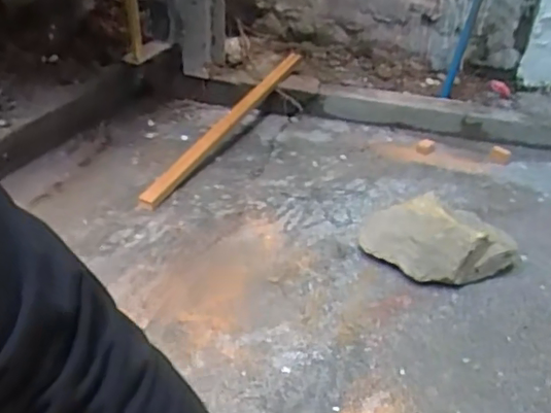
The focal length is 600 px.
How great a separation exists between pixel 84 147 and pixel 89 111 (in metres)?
0.130

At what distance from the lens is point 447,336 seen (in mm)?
800

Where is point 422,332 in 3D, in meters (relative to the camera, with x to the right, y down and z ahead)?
(0.198, 0.169, 0.805)

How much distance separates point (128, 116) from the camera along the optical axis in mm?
1428

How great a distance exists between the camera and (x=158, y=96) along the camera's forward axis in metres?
1.576

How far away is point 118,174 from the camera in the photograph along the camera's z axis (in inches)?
45.81

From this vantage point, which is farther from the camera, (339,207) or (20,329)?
(339,207)

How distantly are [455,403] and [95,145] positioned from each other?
925 mm

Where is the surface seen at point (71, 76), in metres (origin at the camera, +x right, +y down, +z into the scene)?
(-0.462, -0.294, 1.380)

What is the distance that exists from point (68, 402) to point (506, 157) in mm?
1174

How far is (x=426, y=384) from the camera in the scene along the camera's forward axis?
0.725 metres

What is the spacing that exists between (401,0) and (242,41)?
0.432m

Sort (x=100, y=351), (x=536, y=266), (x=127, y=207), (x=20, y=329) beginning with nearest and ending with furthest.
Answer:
(x=20, y=329) < (x=100, y=351) < (x=536, y=266) < (x=127, y=207)

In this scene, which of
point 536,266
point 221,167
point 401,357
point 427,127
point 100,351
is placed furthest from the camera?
point 427,127

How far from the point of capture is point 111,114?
1.412 meters

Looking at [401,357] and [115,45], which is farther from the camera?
[115,45]

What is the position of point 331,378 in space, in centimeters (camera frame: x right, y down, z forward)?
(6.7, 20.8, 72.6)

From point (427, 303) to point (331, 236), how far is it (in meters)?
0.210

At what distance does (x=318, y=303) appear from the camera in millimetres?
847

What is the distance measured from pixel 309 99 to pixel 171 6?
37.6 cm

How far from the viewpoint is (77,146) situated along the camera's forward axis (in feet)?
4.251

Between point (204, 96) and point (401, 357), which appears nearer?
point (401, 357)

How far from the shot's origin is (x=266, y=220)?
1.031 meters
